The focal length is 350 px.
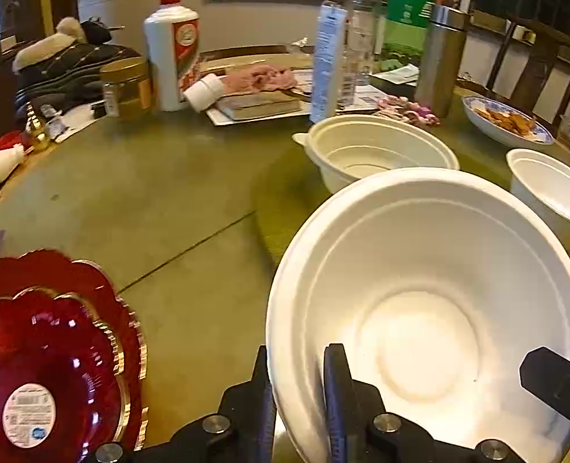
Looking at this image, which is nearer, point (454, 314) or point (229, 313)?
point (454, 314)

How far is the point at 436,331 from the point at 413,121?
38.3cm

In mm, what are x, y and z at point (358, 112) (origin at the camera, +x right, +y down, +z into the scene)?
(108, -180, 503)

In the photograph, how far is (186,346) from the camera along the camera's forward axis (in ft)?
0.791

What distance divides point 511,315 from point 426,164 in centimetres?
24.0

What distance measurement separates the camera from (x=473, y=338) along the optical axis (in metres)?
0.141

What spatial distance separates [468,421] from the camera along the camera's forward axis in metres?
0.122

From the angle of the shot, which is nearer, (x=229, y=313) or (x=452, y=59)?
(x=229, y=313)

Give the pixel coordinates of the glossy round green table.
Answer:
[134,198]

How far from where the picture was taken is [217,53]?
2.769 feet

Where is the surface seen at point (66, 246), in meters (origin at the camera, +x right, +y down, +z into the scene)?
(-0.218, 0.010, 0.305)

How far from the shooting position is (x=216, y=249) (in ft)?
1.025

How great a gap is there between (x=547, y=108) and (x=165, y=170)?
5.327ft

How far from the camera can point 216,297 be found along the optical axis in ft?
0.902

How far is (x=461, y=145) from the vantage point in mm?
467

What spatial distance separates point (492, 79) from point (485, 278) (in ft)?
4.977

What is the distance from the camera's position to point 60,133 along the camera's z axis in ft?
1.603

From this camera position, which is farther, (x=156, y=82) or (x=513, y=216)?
(x=156, y=82)
